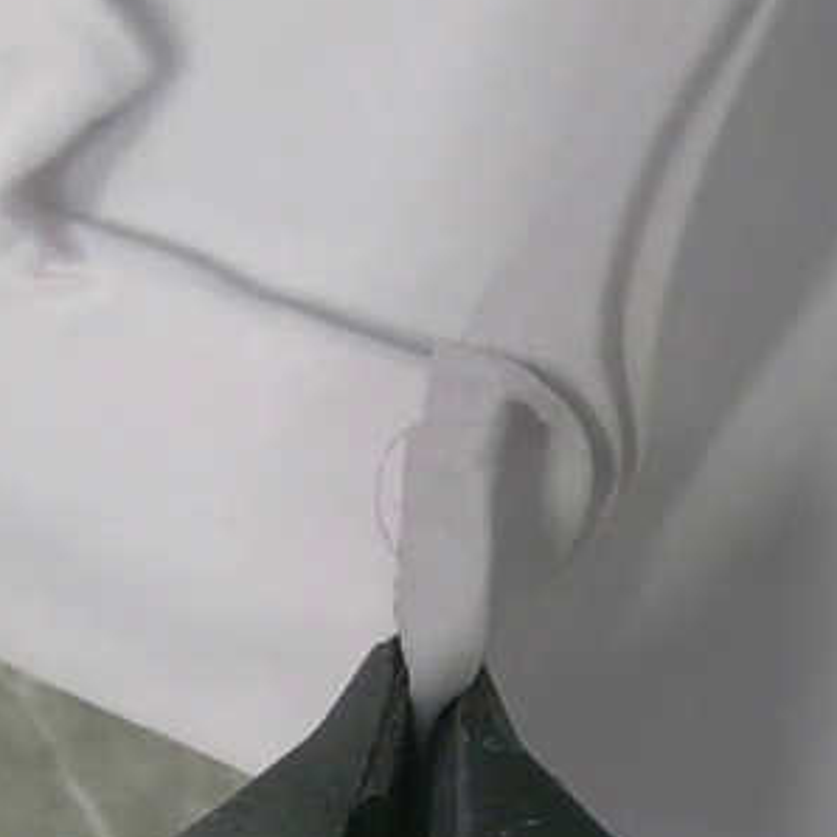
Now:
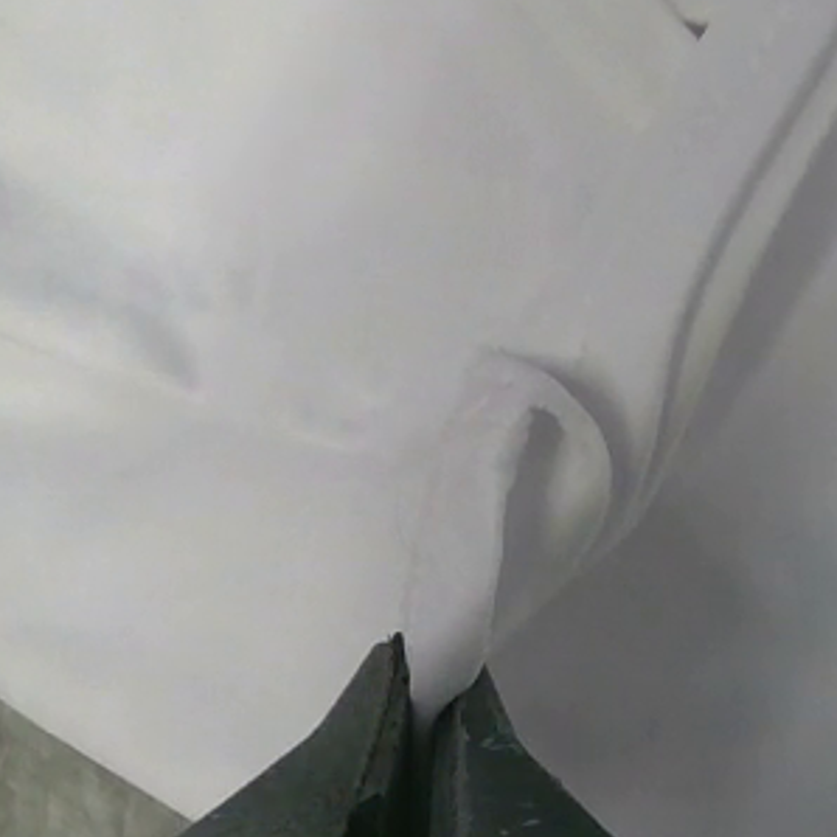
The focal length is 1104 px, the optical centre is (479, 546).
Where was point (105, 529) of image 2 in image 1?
out of view
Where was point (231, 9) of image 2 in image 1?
out of view
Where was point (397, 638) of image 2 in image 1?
on the gripper
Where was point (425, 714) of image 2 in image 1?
on the gripper
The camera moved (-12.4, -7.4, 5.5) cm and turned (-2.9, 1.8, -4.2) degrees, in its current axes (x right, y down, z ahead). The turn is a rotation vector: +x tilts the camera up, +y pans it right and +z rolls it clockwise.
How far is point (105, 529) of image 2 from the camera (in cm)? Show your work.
In image 1: out of view, so can't triangulate
Depth by eye ≈ 20.7 cm
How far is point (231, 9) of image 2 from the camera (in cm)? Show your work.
In image 1: out of view, so can't triangulate
Depth by eye ≈ 19.3 cm
